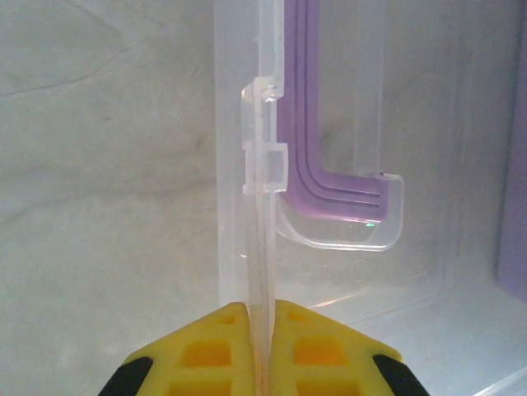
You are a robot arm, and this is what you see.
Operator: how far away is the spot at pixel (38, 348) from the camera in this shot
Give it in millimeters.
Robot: approx. 139 millimeters
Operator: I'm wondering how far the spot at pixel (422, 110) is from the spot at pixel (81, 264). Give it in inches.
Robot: approx. 7 inches
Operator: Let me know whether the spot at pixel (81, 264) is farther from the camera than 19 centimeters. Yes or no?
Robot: no
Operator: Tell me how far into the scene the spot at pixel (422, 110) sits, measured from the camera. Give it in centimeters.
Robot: approx. 17 centimeters
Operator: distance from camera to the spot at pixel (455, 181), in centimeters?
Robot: approx. 18 centimeters
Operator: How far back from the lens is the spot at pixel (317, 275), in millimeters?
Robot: approx. 170 millimeters
